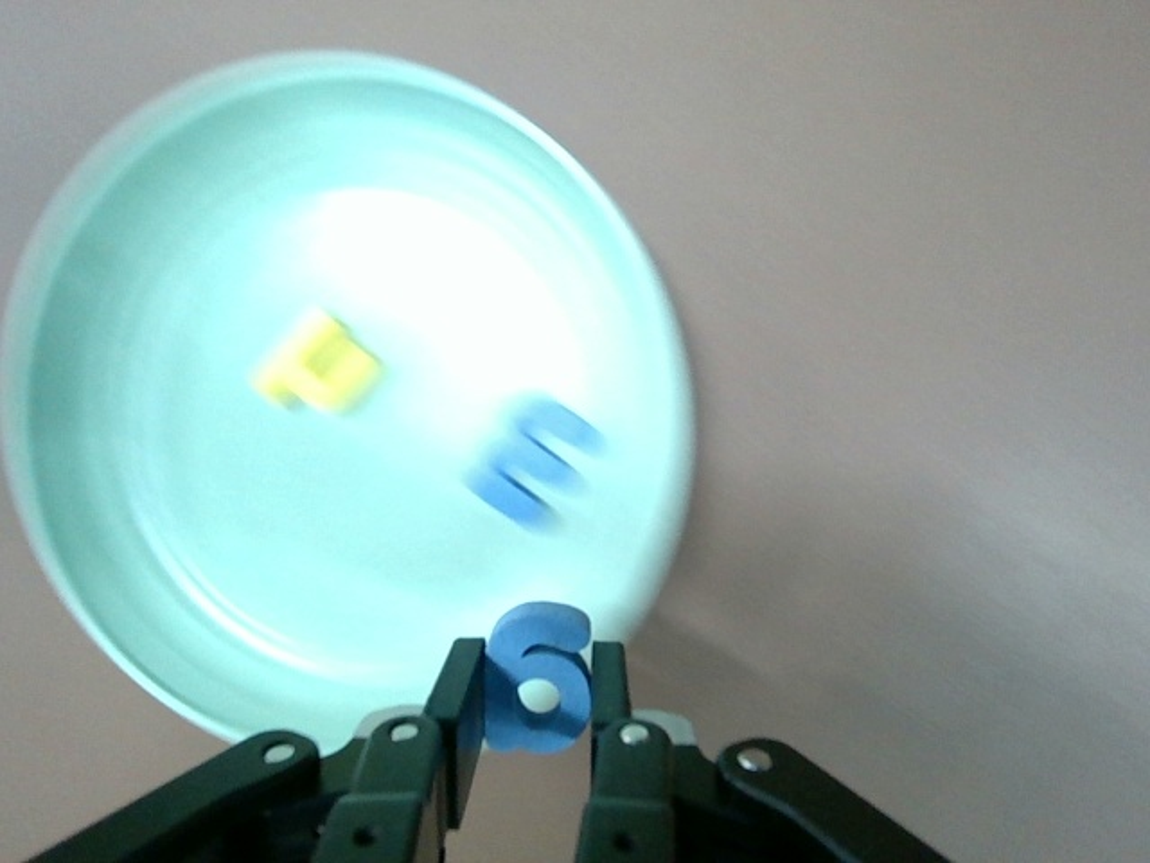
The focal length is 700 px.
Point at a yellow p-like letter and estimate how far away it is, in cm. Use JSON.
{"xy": [318, 362], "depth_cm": 21.4}
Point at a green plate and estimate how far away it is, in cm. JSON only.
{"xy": [182, 594], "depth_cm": 22.0}
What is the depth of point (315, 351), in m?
0.213
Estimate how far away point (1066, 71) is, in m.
0.193
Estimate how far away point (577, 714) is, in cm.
14.9
